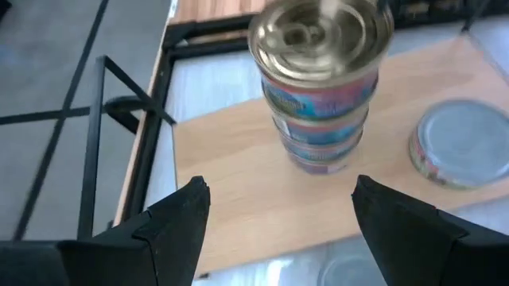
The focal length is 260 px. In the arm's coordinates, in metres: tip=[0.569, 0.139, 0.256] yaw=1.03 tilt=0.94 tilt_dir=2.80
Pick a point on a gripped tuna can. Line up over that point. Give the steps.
Gripped tuna can: at (319, 40)
Going straight down, the gripper lands at: (317, 262)
Gap right in the picture: about 0.029 m
Gap up in the picture: about 0.092 m
Picture right, in the arm's axes = (cos(yaw), sin(yaw)) = (cos(1.03), sin(1.03)) = (0.515, 0.857)
Picture up, in the arm's axes = (-sin(yaw), cos(yaw)) = (-0.857, 0.515)
Move = gap right * picture right + gap up * picture up = 0.029 * (0.515, 0.857) + 0.092 * (-0.857, 0.515) = (-0.064, 0.072) m
Goal = tip + move = (0.569, 0.139) + (-0.064, 0.072) = (0.505, 0.211) m
Length of the move = sqrt((-0.064)^2 + 0.072^2) = 0.096 m
Already lined up (within 0.02 m)? 0.096 >= 0.02, so no
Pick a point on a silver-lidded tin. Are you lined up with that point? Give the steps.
Silver-lidded tin: at (458, 144)
Going straight down, the gripper lands at: (317, 262)
Gap right in the picture: about 0.145 m
Gap up in the picture: about 0.085 m
Picture right, in the arm's axes = (cos(yaw), sin(yaw)) = (cos(1.03), sin(1.03)) = (0.515, 0.857)
Picture up, in the arm's axes = (-sin(yaw), cos(yaw)) = (-0.857, 0.515)
Move = gap right * picture right + gap up * picture up = 0.145 * (0.515, 0.857) + 0.085 * (-0.857, 0.515) = (0.002, 0.168) m
Goal = tip + move = (0.569, 0.139) + (0.002, 0.168) = (0.571, 0.307) m
Length of the move = sqrt(0.002^2 + 0.168^2) = 0.168 m
Lined up (within 0.02 m)? 0.168 >= 0.02, so no
